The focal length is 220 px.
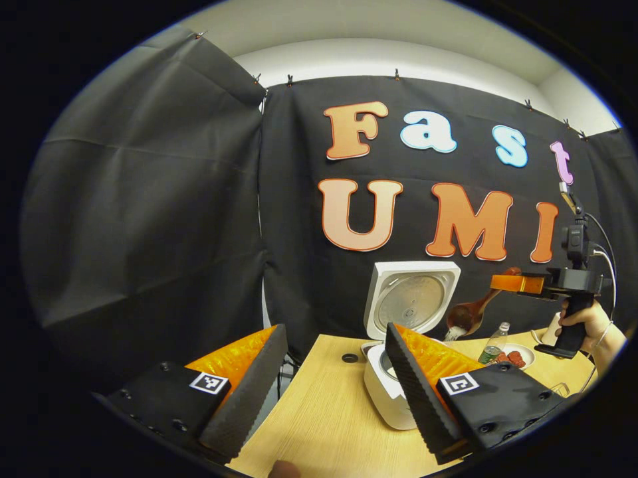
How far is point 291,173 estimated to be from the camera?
873mm

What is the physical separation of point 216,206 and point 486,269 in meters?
1.037

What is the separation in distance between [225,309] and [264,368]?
72.8 centimetres

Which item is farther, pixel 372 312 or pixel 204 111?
pixel 204 111

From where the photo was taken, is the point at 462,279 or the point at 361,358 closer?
the point at 361,358

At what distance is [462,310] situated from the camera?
0.325 m

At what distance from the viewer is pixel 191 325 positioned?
21.40 inches

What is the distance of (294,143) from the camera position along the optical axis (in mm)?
854

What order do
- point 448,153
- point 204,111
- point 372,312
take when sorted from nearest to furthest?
1. point 372,312
2. point 204,111
3. point 448,153

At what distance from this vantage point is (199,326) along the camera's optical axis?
0.574 m

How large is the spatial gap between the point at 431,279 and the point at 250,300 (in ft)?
2.399

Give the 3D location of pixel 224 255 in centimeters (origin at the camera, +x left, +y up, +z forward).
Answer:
(34.6, -6.6, 72.5)

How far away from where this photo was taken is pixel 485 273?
630 millimetres

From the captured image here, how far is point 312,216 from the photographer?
2.892 ft

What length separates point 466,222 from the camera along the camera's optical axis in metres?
0.641

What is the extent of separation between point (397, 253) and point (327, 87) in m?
0.919

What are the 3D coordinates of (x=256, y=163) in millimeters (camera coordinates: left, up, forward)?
(286, 385, 878)
